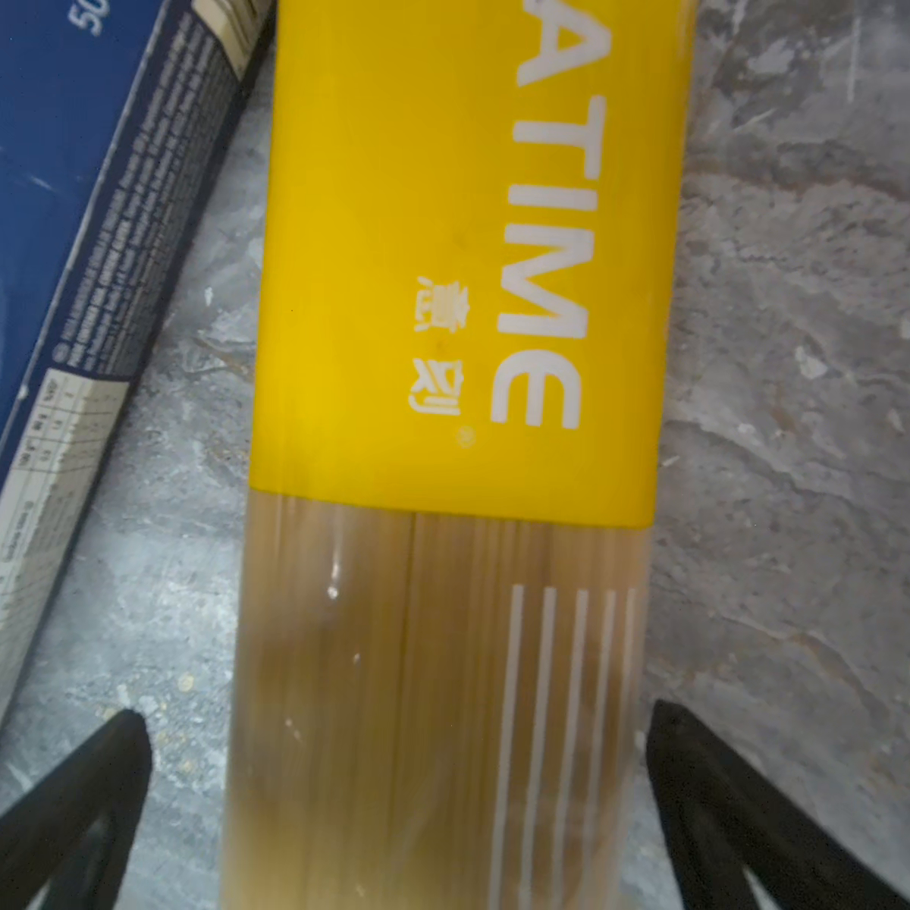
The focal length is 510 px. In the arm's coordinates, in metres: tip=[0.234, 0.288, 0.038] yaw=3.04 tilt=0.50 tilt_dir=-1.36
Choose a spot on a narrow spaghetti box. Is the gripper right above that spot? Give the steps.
Narrow spaghetti box: pixel (0, 153)
Where the gripper would land: (386, 736)
Gap right in the picture ~ -0.069 m
Gap up in the picture ~ 0.101 m
Picture right, in the arm's axes = (cos(yaw), sin(yaw)) = (cos(3.04), sin(3.04)) = (-0.995, 0.101)
Picture up, in the arm's axes = (-sin(yaw), cos(yaw)) = (-0.101, -0.995)
Move = gap right * picture right + gap up * picture up = -0.069 * (-0.995, 0.101) + 0.101 * (-0.101, -0.995) = (0.058, -0.107) m
Target = tip + move = (0.234, 0.288) + (0.058, -0.107) = (0.292, 0.181) m
Length of the move = sqrt(0.058**2 + (-0.107)**2) = 0.122 m
Lined up (within 0.02 m)? 0.122 >= 0.02, so no
